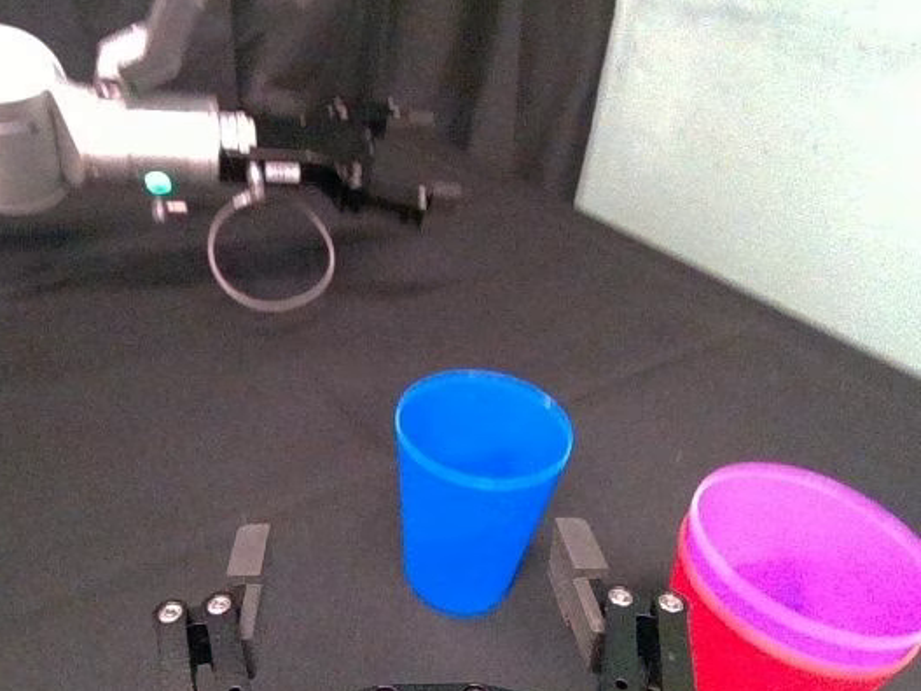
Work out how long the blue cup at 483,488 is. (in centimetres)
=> 9.7 cm.
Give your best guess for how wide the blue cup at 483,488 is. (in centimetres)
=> 5.5 cm.
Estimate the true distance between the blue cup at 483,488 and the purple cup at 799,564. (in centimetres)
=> 10.8 cm.
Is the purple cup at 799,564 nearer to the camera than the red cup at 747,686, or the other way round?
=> The red cup.
